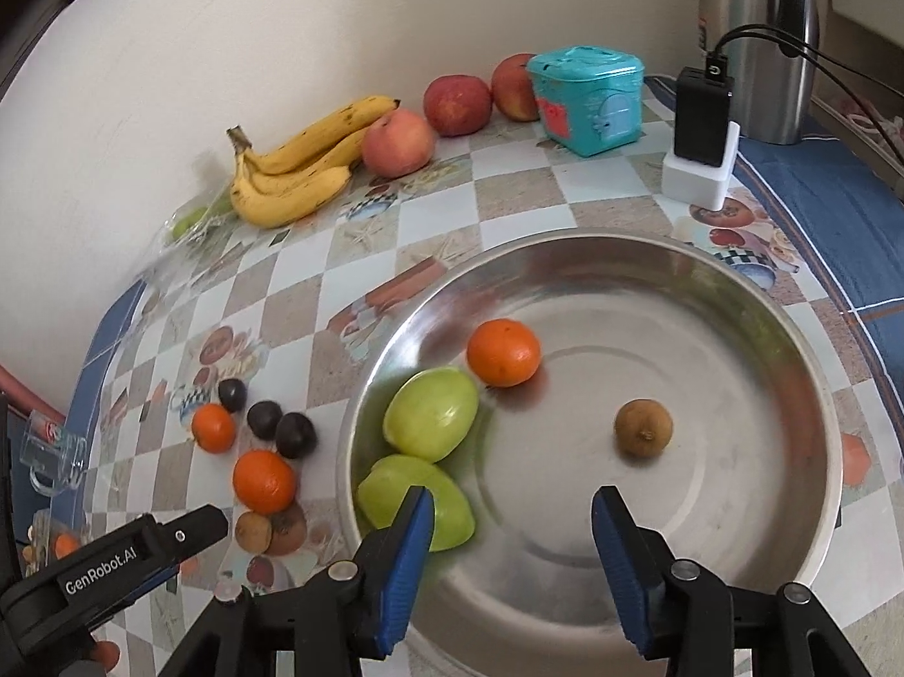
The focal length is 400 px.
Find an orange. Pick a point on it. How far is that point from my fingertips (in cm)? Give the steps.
Where the fingertips would meet: pixel (512, 503), depth ≈ 12.9 cm
Orange: pixel (502, 354), depth ≈ 19.0 cm
Ahead = object depth − fingertip depth = 19.0 − 12.9 = 6.1 cm
Right of the fingertips ≈ -0.4 cm
Down from the fingertips ≈ -5.6 cm
Distance = √(ahead² + right² + down²) = √(6.1² + (-0.4)² + (-5.6)²) = 8.3 cm
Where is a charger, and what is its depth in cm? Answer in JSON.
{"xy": [699, 163], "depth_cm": 22.7}
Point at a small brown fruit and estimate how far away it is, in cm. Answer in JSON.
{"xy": [642, 421], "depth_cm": 16.5}
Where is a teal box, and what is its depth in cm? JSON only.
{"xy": [584, 87], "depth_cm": 22.9}
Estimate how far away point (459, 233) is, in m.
0.27
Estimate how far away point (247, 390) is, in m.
0.26
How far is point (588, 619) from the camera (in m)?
0.15
